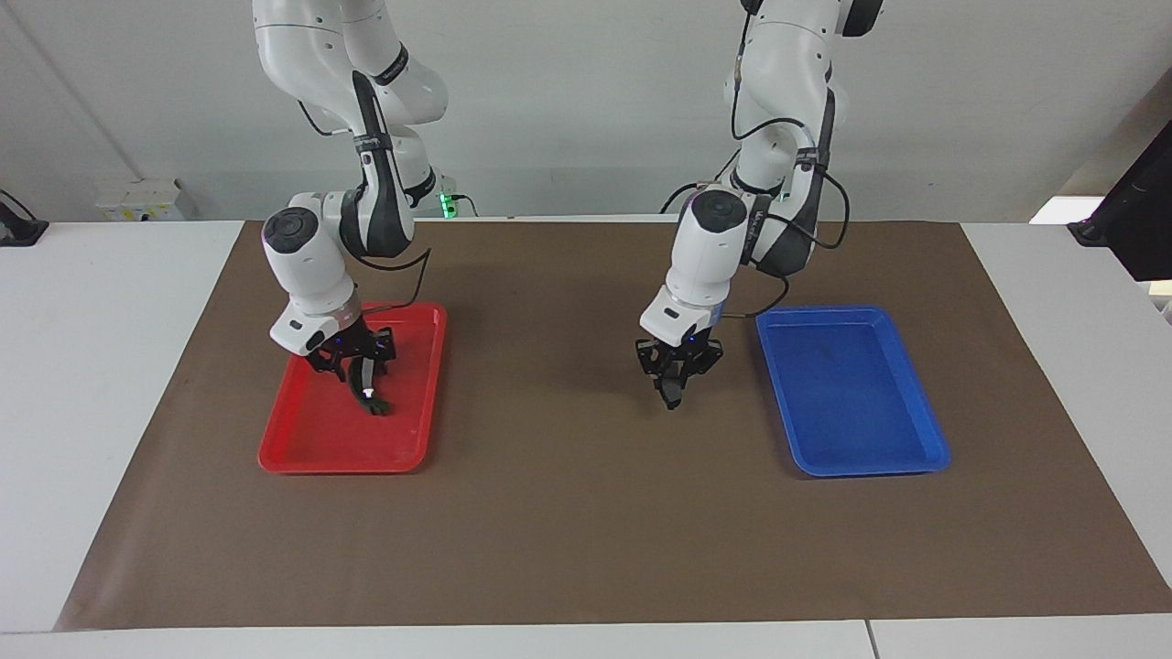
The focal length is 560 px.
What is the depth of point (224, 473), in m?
0.90
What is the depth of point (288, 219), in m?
0.73
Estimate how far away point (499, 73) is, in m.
1.62
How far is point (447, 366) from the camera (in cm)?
101.6
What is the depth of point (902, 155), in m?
1.91
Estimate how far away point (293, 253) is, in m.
0.71
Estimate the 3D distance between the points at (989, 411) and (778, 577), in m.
0.51
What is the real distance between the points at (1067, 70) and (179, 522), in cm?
246.6
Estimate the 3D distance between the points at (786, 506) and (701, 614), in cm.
21.8
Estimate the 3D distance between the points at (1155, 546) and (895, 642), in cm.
47.2
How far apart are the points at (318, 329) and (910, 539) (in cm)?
93.7
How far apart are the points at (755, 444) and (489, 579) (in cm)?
47.8
